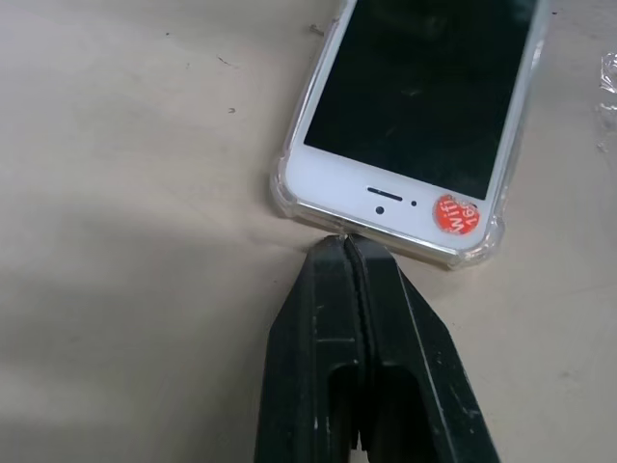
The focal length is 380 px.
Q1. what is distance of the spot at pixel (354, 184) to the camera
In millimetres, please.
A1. Roughly 101 mm

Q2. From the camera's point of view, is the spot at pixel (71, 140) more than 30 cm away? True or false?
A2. False

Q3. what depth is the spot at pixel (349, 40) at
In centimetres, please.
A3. Roughly 11 cm

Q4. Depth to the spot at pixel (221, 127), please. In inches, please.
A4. Roughly 4 in

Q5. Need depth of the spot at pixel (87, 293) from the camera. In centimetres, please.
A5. Roughly 9 cm

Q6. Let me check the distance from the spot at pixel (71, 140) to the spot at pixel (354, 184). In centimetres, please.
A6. Roughly 8 cm

